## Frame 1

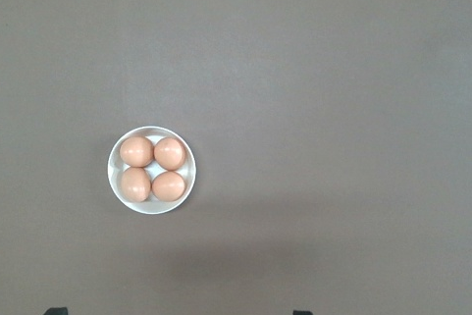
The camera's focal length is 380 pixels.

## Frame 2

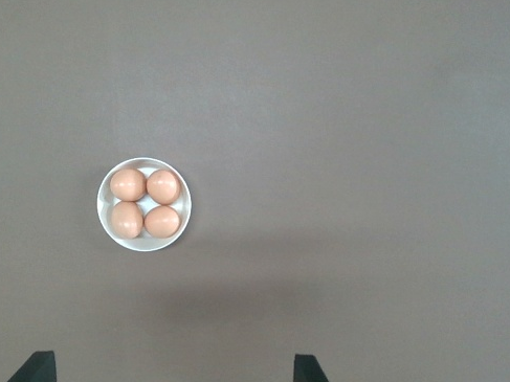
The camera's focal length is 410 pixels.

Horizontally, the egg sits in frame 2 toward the left.
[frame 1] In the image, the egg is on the left.
